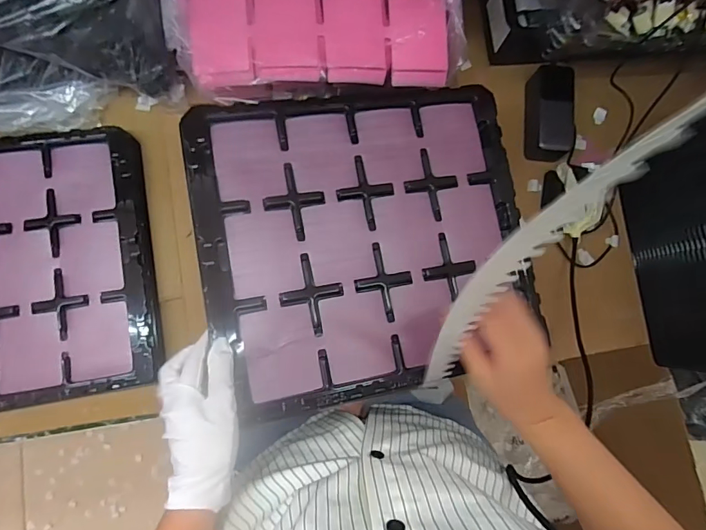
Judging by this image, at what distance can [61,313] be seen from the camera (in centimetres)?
53.2

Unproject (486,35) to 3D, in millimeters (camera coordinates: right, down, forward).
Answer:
(204, -353, 655)

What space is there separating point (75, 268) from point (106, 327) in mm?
86

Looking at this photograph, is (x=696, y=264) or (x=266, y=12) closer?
(x=266, y=12)

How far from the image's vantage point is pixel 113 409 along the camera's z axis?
1.861 feet

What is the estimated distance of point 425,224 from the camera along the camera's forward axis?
0.498 metres

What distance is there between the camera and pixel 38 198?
0.541 m

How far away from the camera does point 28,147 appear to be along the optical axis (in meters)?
0.546

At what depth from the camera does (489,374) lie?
38.4cm

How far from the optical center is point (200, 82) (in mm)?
513

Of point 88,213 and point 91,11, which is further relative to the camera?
point 88,213

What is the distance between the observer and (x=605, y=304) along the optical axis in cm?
64.5

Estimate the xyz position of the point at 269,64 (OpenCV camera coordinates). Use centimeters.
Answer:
(-9.9, -23.9, 50.7)

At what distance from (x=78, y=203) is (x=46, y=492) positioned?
1065mm

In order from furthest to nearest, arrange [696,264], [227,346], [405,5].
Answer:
[696,264] → [405,5] → [227,346]

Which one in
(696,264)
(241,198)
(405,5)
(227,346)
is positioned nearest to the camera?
(227,346)

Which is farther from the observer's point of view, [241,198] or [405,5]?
[405,5]

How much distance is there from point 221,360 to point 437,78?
424mm

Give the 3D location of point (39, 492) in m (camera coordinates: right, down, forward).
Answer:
(-0.861, 0.625, 1.170)

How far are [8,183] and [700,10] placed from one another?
2.908 feet

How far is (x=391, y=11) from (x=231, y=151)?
0.863 feet

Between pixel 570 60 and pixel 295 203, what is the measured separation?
415 millimetres

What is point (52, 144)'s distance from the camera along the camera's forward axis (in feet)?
1.802
